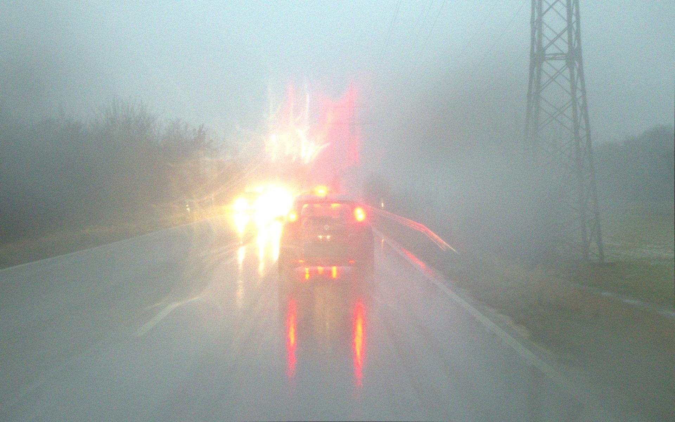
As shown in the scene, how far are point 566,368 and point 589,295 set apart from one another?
481cm

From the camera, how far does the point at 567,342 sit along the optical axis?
12.1 m

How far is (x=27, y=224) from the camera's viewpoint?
38510 mm

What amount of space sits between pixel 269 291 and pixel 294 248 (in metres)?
0.80

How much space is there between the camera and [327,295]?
19.6 meters

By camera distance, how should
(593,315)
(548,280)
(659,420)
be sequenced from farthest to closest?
(548,280), (593,315), (659,420)

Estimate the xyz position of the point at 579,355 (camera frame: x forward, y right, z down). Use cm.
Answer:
(1148, 233, 140)

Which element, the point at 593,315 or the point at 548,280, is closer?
the point at 593,315

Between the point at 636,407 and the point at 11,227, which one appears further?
the point at 11,227

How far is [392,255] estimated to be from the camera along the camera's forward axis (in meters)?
19.7

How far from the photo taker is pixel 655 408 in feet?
27.4

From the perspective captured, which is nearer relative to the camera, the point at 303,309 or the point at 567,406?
the point at 567,406

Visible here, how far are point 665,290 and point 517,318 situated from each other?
613cm

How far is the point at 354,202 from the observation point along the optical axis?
20.0m

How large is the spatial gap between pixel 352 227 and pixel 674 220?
11.4 m

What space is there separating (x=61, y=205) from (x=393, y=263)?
29247 millimetres

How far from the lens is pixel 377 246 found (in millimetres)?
19804

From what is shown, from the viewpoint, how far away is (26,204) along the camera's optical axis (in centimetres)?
3846

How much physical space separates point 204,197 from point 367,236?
130 ft

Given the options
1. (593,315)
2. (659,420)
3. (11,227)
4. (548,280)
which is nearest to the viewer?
(659,420)

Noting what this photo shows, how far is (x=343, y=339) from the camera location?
19.6 meters

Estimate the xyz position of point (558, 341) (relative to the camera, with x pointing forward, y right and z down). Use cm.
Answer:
(1210, 224, 135)

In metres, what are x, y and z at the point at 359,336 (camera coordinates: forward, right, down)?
(19.53, 0.39, 2.08)
